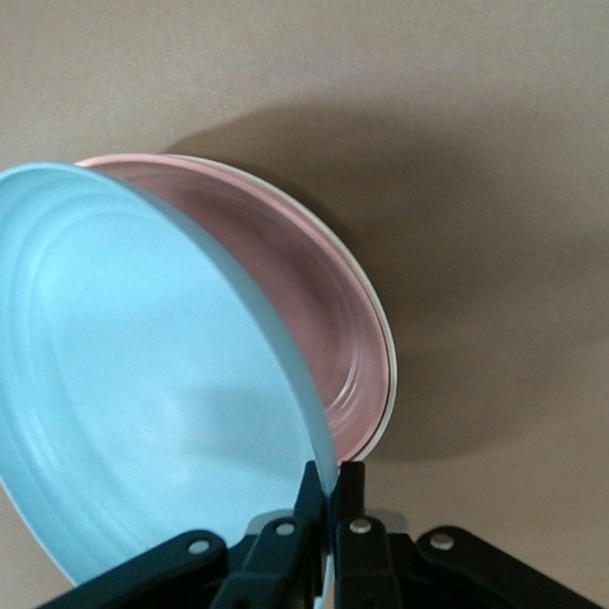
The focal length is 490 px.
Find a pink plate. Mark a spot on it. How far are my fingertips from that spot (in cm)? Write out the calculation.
Where the fingertips would meet: pixel (336, 485), depth ≈ 16.4 cm
Pink plate: pixel (307, 273), depth ≈ 21.3 cm
Ahead = object depth − fingertip depth = 21.3 − 16.4 = 4.9 cm
Right of the fingertips ≈ -1.6 cm
Down from the fingertips ≈ -7.4 cm
Distance = √(ahead² + right² + down²) = √(4.9² + (-1.6)² + (-7.4)²) = 9.0 cm
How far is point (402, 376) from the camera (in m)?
0.255
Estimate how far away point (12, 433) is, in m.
0.203
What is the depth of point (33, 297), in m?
0.182
